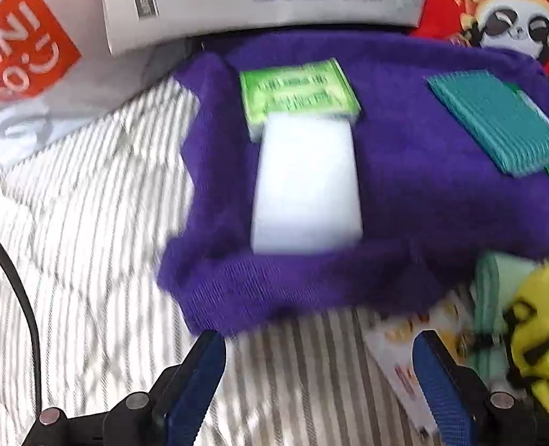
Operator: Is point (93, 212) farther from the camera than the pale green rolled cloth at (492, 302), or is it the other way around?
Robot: Point (93, 212)
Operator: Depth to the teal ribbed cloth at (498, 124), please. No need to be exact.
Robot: 8 inches
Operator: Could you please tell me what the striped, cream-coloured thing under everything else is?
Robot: A striped fabric cover
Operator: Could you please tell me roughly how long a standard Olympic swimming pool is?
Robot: About 50 metres
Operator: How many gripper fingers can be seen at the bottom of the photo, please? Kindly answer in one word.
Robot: Two
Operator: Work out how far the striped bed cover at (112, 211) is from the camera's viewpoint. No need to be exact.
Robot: 8 inches
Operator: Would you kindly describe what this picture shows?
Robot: A gripper's two dark fingers reach over a striped fabric cover, where a purple cloth holds a white block-like object, a green and white packet and a teal ribbed item, with other colourful things around the edges.
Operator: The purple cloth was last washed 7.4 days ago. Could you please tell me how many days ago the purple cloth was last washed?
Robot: The purple cloth was last washed 7.4 days ago.
